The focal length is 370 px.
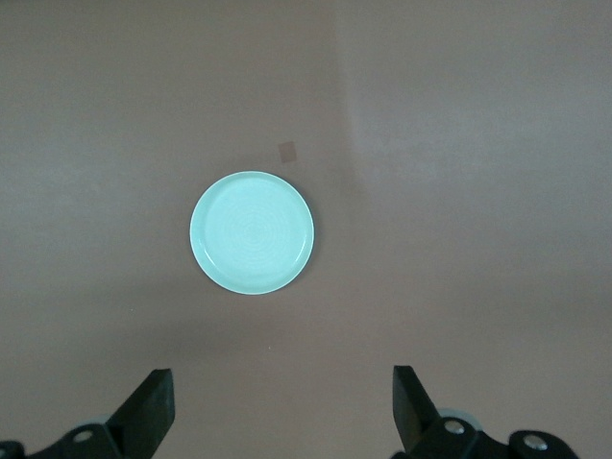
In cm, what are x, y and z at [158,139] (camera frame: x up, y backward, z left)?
(13.6, -56.3, 22.3)

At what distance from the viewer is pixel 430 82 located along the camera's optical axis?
1.834 ft

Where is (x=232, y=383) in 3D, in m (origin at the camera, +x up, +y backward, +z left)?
(-0.246, -0.589, 0.118)

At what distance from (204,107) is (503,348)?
1.969 ft

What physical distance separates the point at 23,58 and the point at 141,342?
46.1 centimetres

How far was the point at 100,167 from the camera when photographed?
0.565 m

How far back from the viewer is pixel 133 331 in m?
0.583

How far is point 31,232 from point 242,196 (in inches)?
13.05

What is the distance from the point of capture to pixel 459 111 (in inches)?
22.13

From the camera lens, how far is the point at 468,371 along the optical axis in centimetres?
58.9

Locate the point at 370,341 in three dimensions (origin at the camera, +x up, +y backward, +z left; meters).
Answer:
(-0.177, -0.586, -0.102)

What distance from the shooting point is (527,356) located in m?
0.587

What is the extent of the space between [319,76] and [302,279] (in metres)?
0.310

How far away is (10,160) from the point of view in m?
0.563

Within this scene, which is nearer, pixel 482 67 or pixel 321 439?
pixel 482 67

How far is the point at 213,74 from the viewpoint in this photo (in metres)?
0.557

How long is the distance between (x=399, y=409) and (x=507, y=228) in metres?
0.517

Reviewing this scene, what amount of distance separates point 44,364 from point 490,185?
752 millimetres

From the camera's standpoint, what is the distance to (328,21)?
55.2cm
